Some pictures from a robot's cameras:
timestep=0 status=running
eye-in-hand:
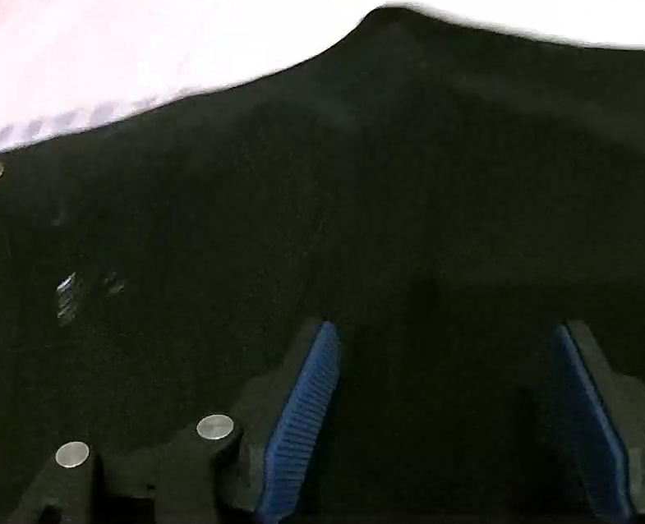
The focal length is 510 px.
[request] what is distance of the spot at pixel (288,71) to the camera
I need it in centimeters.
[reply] 22.1 centimetres
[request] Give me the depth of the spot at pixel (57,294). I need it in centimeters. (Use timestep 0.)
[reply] 17.7 centimetres
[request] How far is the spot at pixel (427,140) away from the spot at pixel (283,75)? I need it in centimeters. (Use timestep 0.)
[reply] 7.5 centimetres
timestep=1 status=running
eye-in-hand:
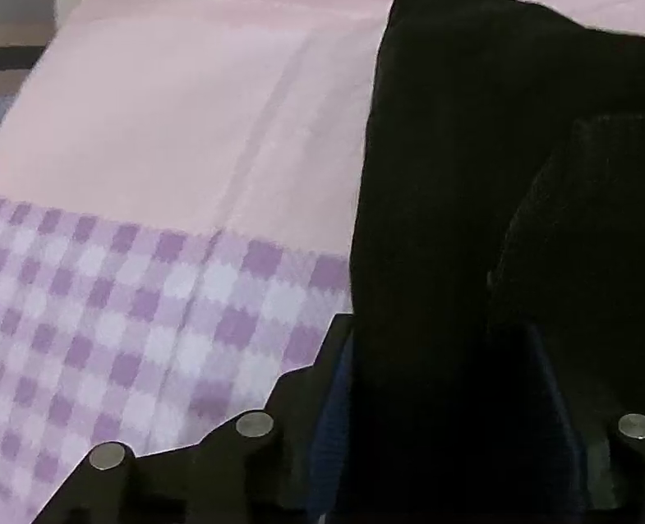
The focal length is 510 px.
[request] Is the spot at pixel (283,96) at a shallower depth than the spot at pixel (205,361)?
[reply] No
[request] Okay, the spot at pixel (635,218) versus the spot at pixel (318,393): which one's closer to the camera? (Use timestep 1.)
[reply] The spot at pixel (318,393)
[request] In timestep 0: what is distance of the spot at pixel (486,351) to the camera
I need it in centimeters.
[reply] 15.6 centimetres
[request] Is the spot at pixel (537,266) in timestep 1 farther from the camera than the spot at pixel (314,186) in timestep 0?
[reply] No
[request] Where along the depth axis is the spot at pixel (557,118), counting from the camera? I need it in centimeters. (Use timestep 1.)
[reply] 13.5 centimetres
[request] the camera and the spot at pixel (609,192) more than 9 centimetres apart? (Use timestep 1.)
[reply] Yes
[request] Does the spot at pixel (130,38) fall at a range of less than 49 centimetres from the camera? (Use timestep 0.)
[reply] Yes
